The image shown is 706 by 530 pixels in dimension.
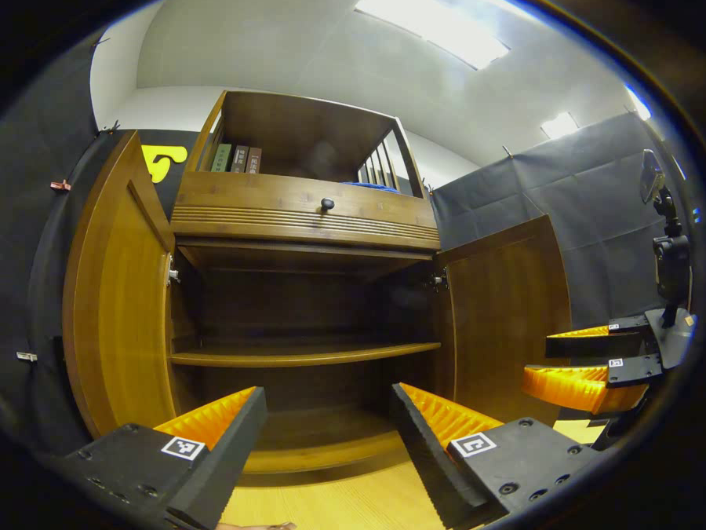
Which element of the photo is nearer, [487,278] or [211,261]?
[487,278]

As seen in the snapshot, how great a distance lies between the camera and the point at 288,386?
0.679 m

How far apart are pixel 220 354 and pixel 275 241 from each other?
0.260 m

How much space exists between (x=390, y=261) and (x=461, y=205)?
1114 mm

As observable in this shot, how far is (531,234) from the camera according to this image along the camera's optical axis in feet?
1.161

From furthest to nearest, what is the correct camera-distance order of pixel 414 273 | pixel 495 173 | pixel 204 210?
pixel 495 173, pixel 414 273, pixel 204 210

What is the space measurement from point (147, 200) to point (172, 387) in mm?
318

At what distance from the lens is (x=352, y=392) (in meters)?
0.759

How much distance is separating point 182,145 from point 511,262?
1.259m

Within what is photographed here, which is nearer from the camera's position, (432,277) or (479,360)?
(479,360)

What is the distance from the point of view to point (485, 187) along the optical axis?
4.208ft

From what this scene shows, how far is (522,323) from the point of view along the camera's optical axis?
0.349 m

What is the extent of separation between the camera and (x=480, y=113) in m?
1.758

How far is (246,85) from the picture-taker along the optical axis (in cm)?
153.9

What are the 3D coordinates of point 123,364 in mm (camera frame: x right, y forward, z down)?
(-198, 133, 101)

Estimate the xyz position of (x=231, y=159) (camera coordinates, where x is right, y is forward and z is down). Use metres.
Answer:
(-0.388, 0.690, -0.403)

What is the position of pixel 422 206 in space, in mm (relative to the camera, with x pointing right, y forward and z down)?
(175, 593, -165)

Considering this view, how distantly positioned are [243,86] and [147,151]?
1504mm

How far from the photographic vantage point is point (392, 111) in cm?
193.5

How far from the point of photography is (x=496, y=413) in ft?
1.117

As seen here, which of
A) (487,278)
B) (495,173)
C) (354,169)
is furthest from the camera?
(495,173)

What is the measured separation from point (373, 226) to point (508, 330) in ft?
1.152

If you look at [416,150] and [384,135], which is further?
[416,150]
